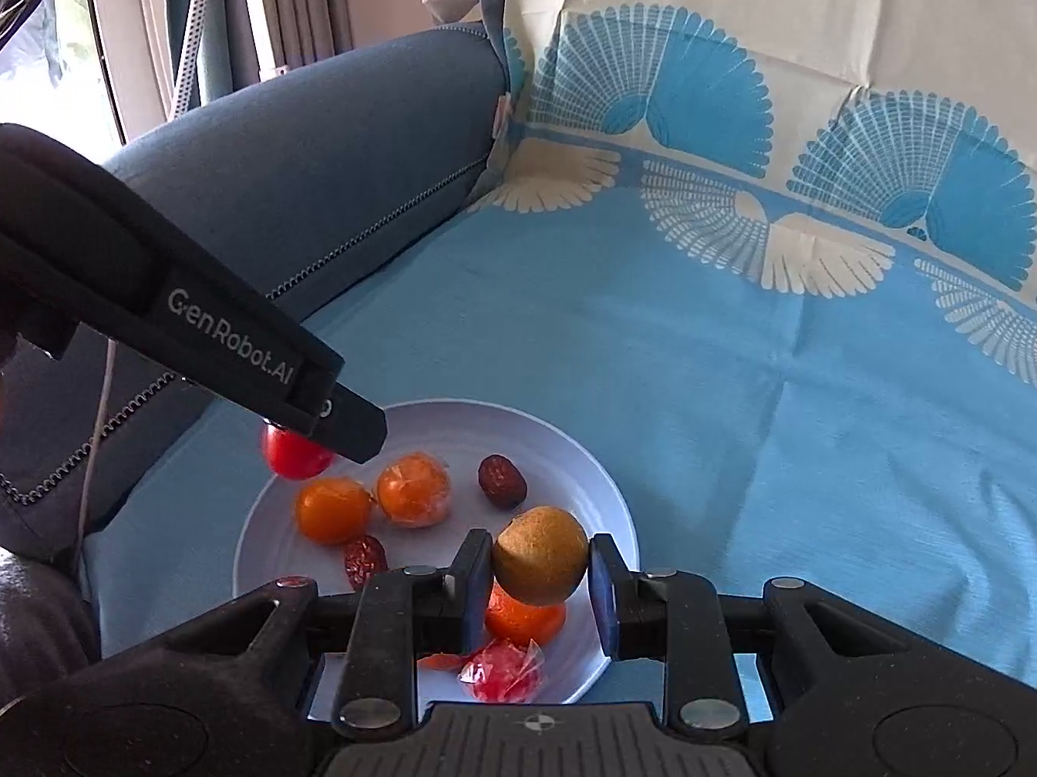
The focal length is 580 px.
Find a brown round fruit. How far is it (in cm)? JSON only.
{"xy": [540, 556], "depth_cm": 12.9}
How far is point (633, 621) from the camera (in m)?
0.09
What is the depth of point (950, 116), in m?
0.38
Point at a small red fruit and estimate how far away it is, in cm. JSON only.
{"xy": [364, 553], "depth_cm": 25.4}
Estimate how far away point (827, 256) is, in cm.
45.8
